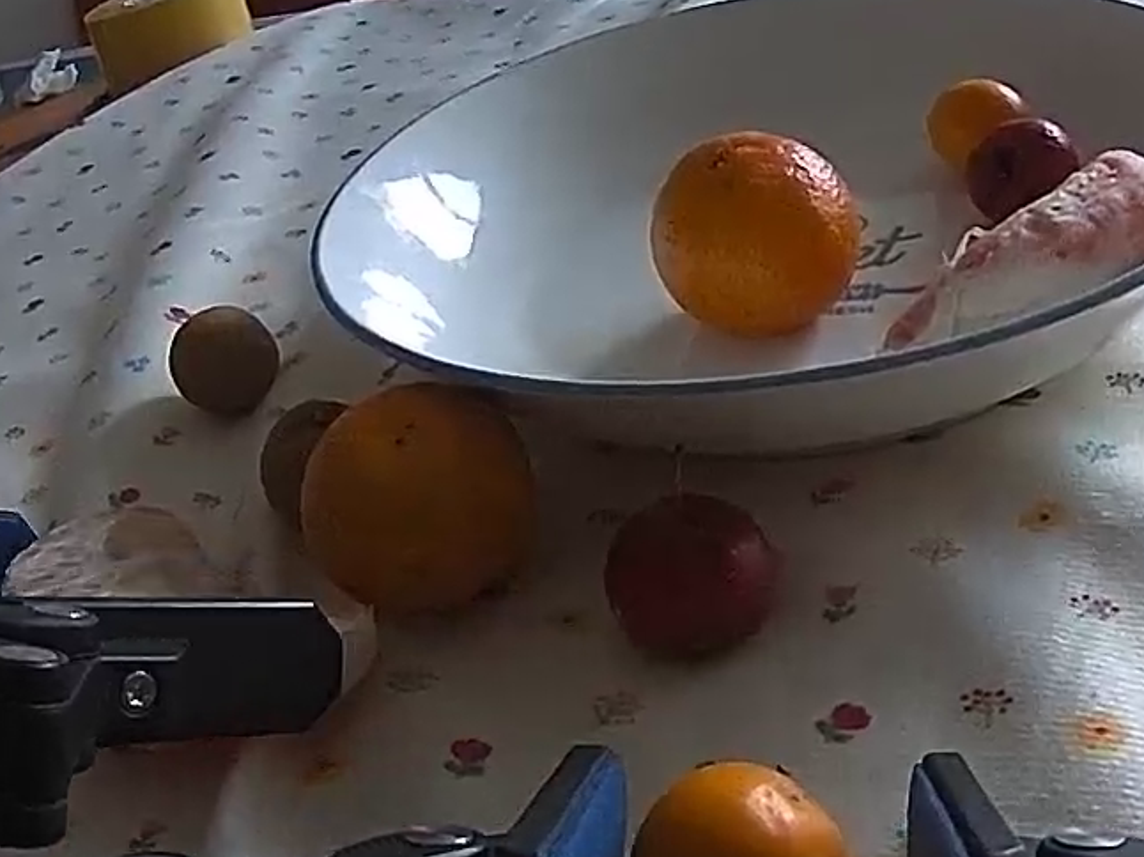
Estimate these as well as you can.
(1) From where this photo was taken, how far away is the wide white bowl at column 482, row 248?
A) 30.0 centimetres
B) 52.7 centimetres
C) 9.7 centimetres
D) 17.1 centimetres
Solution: A)
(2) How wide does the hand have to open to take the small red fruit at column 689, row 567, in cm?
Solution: 2.6 centimetres
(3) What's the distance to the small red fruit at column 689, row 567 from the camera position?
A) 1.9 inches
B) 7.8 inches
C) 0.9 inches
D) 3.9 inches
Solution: B)
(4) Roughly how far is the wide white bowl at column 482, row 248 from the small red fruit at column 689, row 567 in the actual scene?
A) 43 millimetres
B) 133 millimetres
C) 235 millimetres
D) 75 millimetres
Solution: B)
